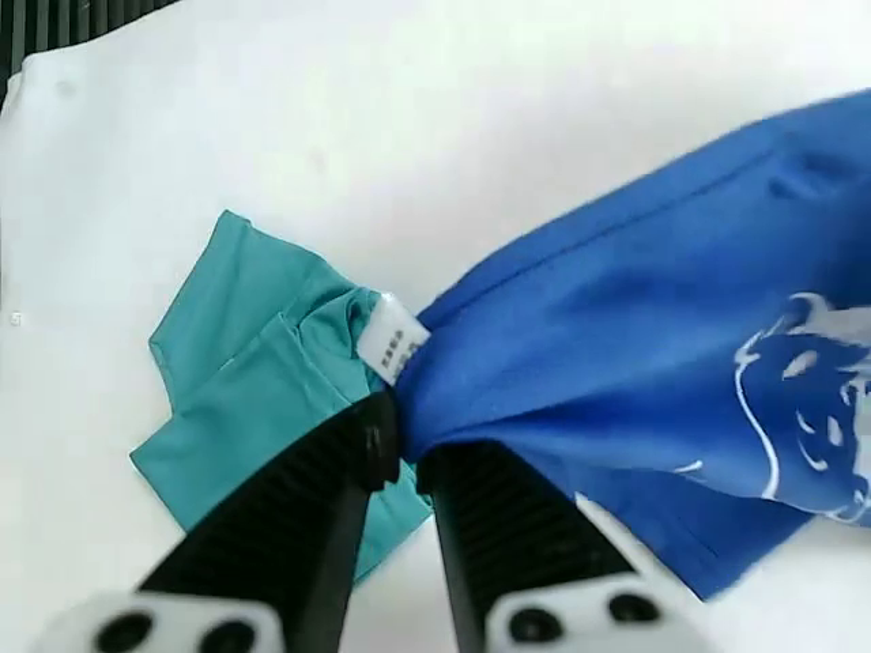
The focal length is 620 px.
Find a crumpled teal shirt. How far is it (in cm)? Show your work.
Position in the image: (260, 395)
Opposite edges: (177, 518), (322, 261)
Size in the image = sqrt((322 - 177)^2 + (518 - 261)^2) = 295 px
Physical size: about 17.7 cm
Depth = focal length * physical size / size in the image = 620 * 17.7 / 295 = 37.2 cm
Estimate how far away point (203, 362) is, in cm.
38.2
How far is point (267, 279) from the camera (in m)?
0.378
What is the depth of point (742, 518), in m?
0.267
